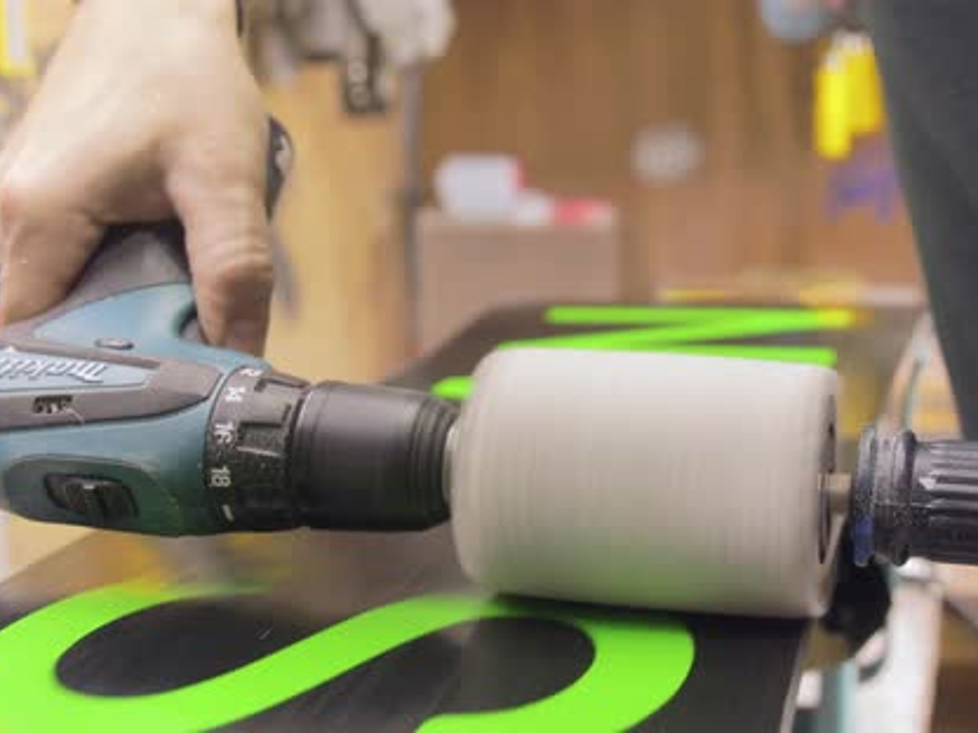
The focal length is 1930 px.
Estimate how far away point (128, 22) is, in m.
0.694
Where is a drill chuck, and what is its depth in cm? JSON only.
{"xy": [325, 454], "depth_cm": 59.4}
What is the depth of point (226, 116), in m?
0.687
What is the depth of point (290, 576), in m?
0.635
